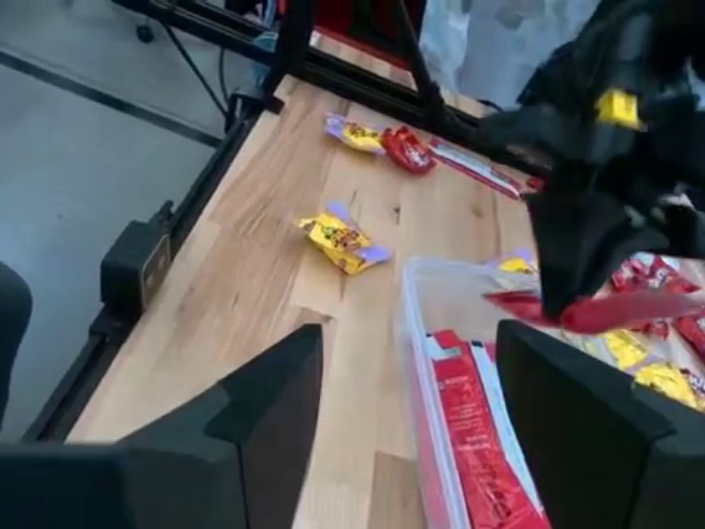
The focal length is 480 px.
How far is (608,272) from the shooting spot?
10.81 inches

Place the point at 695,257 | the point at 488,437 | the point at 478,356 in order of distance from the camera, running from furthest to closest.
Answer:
1. the point at 478,356
2. the point at 488,437
3. the point at 695,257

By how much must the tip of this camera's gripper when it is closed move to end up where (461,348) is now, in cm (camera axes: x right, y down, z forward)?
(8.1, 5.6, 30.6)

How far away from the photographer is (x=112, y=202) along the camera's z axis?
4.800ft

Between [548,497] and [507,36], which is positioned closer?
[548,497]

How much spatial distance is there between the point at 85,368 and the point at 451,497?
0.23 m

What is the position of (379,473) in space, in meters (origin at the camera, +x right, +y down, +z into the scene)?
(0.018, 0.140, 0.318)

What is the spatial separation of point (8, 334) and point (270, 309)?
36.3 centimetres

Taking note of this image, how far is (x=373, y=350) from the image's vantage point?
1.270ft

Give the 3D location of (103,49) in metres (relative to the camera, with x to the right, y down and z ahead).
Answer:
(-1.038, -0.900, 2.011)

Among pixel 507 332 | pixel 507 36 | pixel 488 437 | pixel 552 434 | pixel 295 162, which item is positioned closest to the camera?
pixel 552 434

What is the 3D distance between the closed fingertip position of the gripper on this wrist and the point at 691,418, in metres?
0.06

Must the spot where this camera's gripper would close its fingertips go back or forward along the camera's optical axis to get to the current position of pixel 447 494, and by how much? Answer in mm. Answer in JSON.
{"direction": "forward", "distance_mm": 160}

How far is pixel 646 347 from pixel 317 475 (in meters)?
0.40

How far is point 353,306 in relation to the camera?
41.2 cm

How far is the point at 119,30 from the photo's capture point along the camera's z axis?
2.16 metres

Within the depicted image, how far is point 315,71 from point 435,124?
0.18m

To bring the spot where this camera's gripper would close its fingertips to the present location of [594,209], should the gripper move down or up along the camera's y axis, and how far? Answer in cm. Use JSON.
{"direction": "up", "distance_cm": 4.9}

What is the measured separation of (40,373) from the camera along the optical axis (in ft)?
3.45

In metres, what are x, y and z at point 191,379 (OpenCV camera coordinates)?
(-0.105, 0.076, 0.317)

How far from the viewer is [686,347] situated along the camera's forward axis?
53.5 cm

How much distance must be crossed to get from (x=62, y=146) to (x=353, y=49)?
1.21m

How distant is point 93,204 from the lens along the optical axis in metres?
1.43

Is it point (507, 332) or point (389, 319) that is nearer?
point (507, 332)

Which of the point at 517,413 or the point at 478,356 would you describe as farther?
the point at 478,356

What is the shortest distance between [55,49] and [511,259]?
208.1 cm

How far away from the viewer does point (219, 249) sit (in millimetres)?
402
